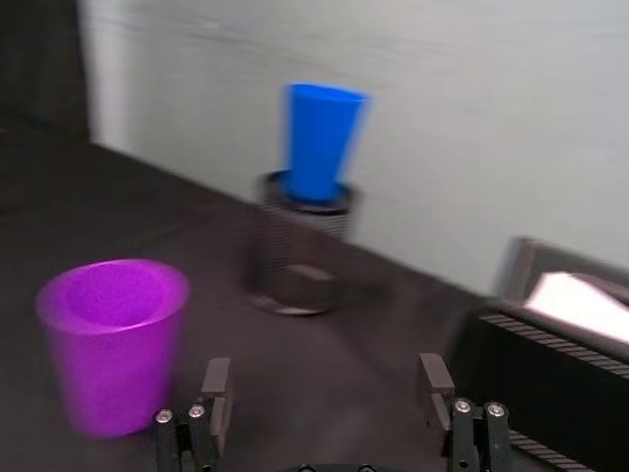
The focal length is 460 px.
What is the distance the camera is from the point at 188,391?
0.290m

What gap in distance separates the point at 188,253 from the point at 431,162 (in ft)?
1.525

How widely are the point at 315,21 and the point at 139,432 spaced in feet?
2.318

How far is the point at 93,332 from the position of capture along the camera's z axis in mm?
200

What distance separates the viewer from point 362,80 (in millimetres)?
764

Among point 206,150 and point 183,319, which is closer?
point 183,319

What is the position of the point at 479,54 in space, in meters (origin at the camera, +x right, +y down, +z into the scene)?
(0.241, -0.266, 0.672)

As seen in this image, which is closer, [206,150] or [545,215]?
[545,215]

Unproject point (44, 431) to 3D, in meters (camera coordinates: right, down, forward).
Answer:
(-0.147, 0.107, 0.244)

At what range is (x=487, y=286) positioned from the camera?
0.780 metres

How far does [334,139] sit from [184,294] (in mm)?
178

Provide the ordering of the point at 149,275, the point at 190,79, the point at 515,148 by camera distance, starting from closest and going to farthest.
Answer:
1. the point at 149,275
2. the point at 515,148
3. the point at 190,79

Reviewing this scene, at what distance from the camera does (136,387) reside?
0.231 meters

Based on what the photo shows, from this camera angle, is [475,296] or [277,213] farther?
[475,296]

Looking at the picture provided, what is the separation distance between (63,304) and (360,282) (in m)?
0.280

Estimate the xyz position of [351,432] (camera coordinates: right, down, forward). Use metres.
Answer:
(0.022, 0.121, 0.286)

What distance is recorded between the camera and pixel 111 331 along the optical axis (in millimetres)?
202

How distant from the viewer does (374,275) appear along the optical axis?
465 mm

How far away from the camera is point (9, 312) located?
0.320m

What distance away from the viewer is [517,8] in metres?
0.632

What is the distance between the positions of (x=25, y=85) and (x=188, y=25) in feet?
1.145

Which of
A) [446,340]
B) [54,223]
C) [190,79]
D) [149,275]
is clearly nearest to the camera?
[149,275]

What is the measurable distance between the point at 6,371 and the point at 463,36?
2.247 ft
